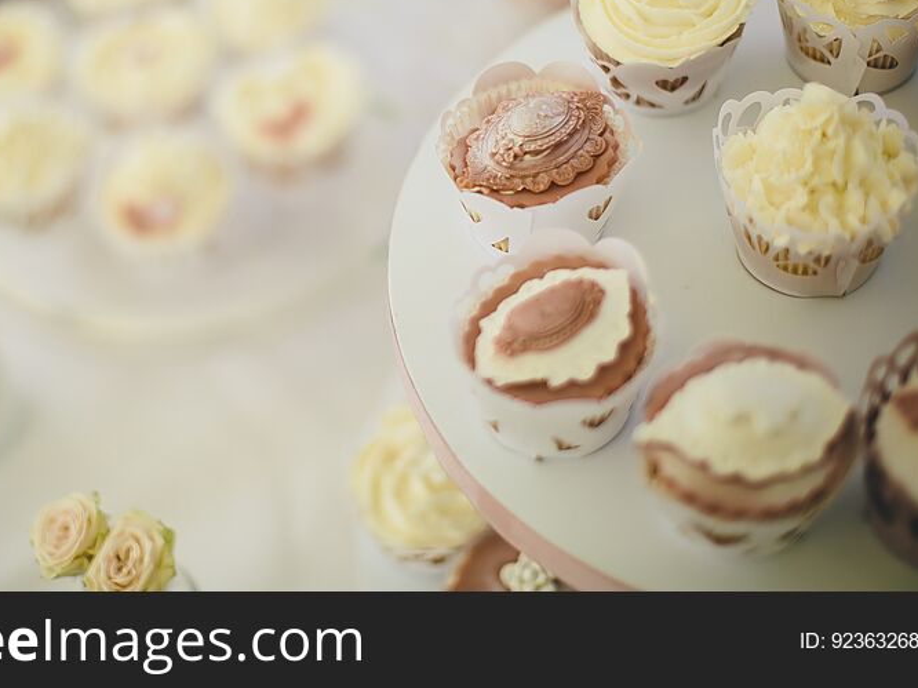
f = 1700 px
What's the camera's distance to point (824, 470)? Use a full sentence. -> The depth of point (824, 470) is 56.1 centimetres.
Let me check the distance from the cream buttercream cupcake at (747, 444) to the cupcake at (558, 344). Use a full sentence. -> The actual distance between the cream buttercream cupcake at (747, 444) and the cupcake at (558, 344) is close to 7.5 centimetres.
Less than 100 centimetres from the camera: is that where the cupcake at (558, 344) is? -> Yep.
